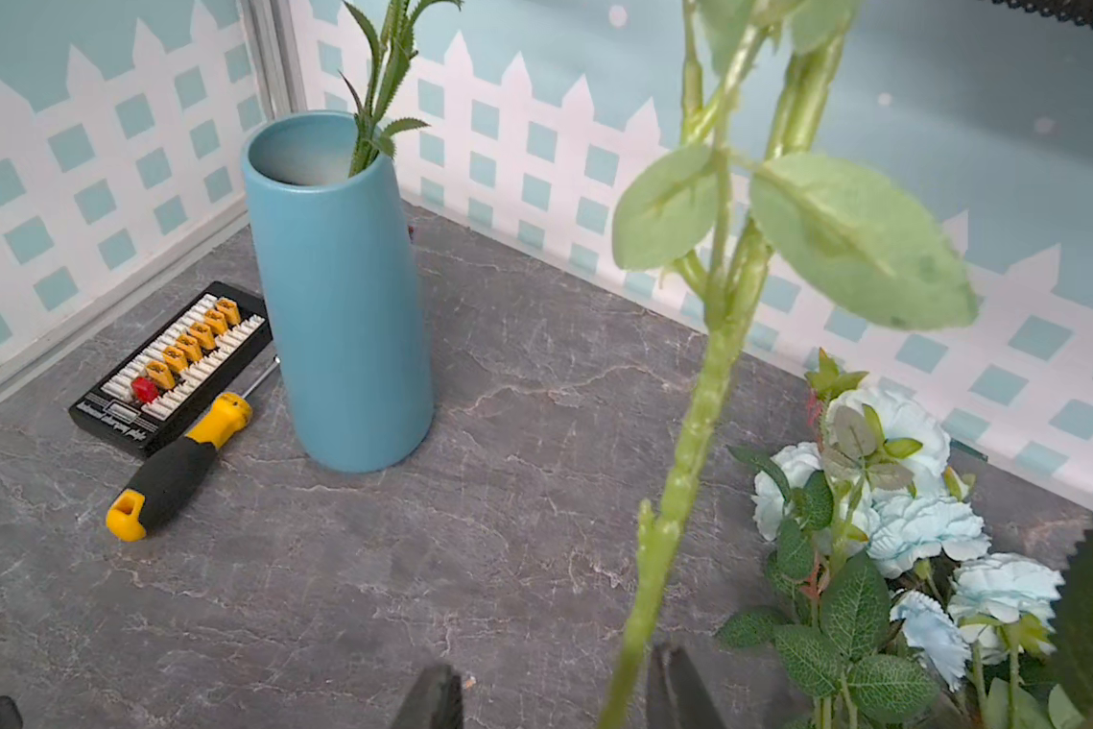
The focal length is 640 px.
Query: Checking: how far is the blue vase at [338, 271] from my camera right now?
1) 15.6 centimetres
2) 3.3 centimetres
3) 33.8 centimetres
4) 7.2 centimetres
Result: 3) 33.8 centimetres
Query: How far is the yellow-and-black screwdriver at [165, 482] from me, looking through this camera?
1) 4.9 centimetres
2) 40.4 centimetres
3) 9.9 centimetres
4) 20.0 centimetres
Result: 2) 40.4 centimetres
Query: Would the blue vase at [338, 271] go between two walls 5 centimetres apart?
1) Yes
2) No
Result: 2) No
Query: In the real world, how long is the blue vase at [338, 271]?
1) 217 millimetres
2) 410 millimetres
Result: 1) 217 millimetres
